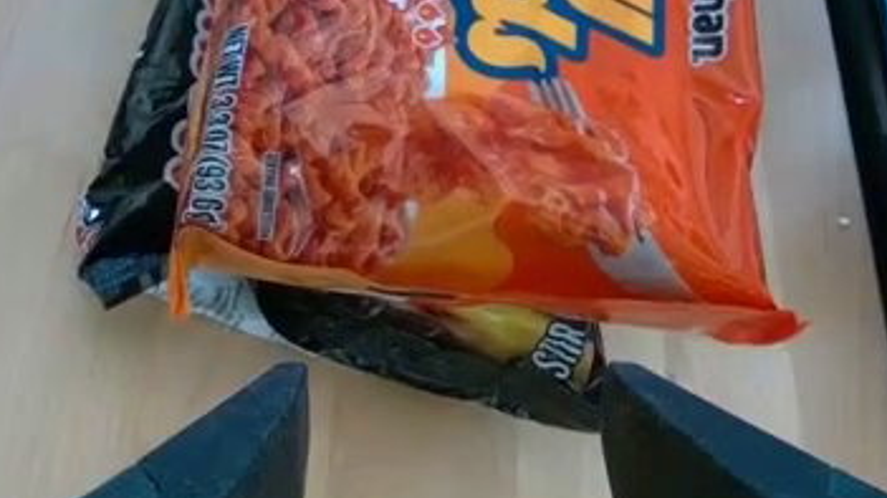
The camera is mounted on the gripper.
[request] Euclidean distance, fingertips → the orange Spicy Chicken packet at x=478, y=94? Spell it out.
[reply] two inches
